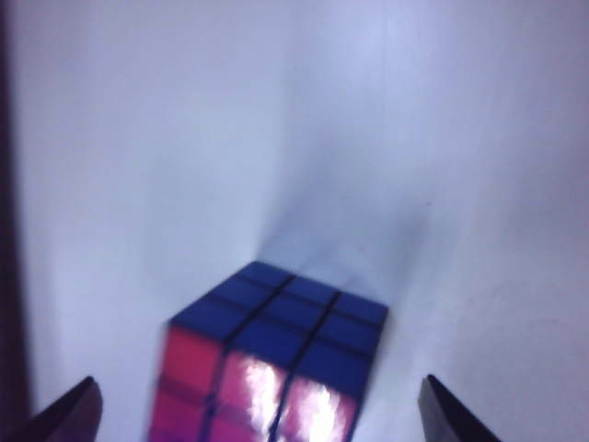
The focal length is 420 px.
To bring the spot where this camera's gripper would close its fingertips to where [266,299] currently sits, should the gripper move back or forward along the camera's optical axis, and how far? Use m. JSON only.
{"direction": "forward", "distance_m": 0.045}

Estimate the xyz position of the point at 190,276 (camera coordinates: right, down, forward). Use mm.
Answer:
(-48, 25, 184)

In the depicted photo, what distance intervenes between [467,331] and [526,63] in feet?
0.296

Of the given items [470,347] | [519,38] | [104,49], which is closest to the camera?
[519,38]

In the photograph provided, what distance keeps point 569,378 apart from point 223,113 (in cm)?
15.6

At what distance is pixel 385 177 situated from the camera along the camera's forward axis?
14.9 centimetres

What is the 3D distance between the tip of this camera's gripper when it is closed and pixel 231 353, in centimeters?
1.8

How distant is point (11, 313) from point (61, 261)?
0.043 metres

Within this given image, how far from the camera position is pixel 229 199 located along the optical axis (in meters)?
0.171

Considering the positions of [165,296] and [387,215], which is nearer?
[387,215]

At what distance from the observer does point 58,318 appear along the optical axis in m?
0.215

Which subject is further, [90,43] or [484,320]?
[90,43]

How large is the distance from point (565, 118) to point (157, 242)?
0.528ft

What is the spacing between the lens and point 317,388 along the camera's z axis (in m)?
0.106

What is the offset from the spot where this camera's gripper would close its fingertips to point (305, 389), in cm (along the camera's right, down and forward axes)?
(1.0, 0.6, 1.1)

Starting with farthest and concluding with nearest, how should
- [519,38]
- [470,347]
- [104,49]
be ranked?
[104,49] → [470,347] → [519,38]

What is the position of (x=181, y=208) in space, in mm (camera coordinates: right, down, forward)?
(-51, -5, 179)

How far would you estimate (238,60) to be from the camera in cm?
16.0

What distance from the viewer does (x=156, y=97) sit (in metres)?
0.174

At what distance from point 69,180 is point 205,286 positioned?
0.272 ft

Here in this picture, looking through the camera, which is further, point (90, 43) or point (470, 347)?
point (90, 43)

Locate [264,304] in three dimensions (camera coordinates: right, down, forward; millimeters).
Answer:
(-12, 28, 138)

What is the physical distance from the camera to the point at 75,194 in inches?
7.75

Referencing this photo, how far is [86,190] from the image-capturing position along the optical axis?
0.194 m

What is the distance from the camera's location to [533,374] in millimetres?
145

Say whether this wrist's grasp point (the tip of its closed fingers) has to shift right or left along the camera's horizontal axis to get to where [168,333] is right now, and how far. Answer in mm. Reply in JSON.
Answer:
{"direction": "left", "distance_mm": 28}
